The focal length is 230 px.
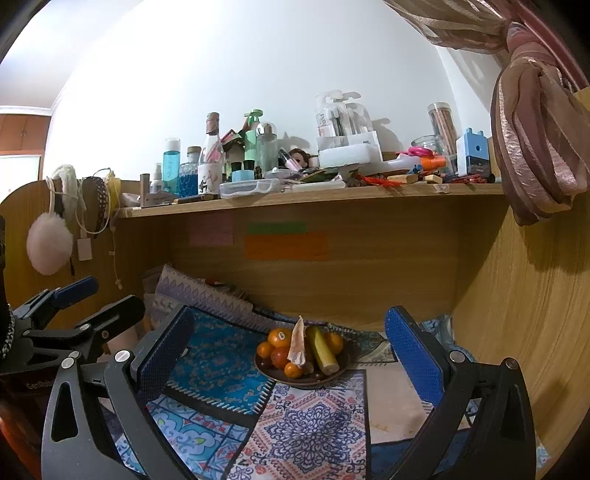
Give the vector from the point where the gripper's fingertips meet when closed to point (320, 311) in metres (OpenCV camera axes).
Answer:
(0.077, 0.123, 0.406)

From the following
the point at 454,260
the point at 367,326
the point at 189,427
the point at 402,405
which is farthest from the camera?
the point at 367,326

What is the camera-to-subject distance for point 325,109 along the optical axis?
0.409m

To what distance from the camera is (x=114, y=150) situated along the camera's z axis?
0.697 m

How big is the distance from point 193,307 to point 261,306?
0.605 feet

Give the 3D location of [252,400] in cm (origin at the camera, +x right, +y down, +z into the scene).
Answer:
(-6.3, 27.2, 33.0)

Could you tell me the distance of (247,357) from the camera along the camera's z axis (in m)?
0.453

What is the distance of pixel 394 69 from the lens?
398 millimetres

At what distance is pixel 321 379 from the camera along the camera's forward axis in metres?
0.359

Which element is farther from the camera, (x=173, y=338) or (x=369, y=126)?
(x=369, y=126)

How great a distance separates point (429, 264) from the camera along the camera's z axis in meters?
0.443

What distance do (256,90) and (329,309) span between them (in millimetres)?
597

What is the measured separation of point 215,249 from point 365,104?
0.530 metres

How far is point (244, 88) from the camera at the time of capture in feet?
1.681

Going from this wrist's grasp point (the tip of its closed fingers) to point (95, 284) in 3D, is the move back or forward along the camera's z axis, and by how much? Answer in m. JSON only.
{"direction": "forward", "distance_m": 0.043}

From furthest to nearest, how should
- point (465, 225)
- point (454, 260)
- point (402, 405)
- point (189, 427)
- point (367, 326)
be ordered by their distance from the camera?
point (367, 326), point (454, 260), point (465, 225), point (402, 405), point (189, 427)

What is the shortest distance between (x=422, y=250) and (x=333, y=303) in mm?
241

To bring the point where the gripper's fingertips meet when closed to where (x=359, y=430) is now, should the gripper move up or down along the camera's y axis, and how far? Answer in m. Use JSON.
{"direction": "down", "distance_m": 0.233}

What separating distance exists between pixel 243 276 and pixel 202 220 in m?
0.187

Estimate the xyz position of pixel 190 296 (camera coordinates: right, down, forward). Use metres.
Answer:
(-0.213, 0.111, 0.454)

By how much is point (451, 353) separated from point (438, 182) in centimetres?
26.0

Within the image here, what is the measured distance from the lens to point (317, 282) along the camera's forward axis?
0.527m

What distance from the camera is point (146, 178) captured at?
401 mm

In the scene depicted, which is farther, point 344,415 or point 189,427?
point 344,415

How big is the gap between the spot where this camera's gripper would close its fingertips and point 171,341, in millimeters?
71

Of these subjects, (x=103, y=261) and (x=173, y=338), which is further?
(x=103, y=261)

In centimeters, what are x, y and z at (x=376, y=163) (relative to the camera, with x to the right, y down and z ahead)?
(12.9, -12.0, 30.2)
